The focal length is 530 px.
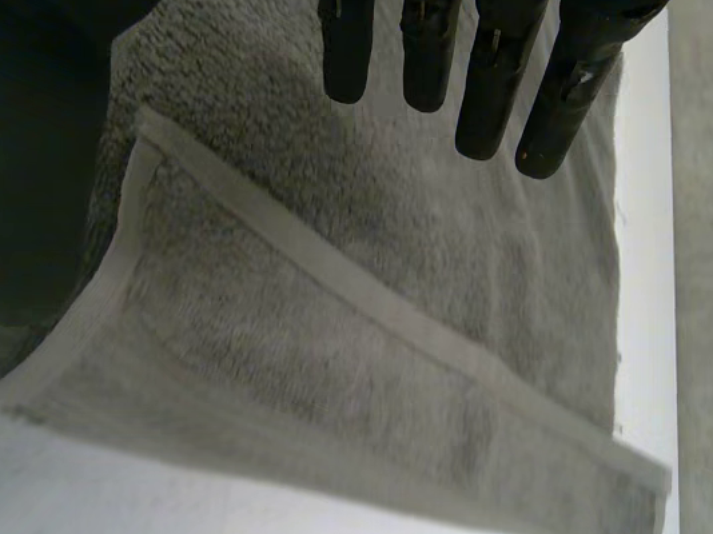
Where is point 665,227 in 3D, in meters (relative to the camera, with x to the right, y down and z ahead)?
(0.346, -0.044, 0.607)

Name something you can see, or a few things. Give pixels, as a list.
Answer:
- towel (345, 315)

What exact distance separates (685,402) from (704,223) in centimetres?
20.1

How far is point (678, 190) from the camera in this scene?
63.7 centimetres

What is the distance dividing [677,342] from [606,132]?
0.251 m

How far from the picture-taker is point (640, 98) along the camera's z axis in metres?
0.593

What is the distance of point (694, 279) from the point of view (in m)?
0.596

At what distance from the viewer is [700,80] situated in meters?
0.663

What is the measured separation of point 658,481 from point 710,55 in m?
0.505

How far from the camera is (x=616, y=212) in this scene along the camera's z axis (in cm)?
51.4

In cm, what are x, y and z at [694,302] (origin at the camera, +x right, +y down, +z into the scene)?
(36.9, 3.9, 59.0)

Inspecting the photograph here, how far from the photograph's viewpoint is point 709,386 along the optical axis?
1.825 ft

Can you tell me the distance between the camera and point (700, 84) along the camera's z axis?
661mm

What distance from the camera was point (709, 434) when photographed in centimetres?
54.3
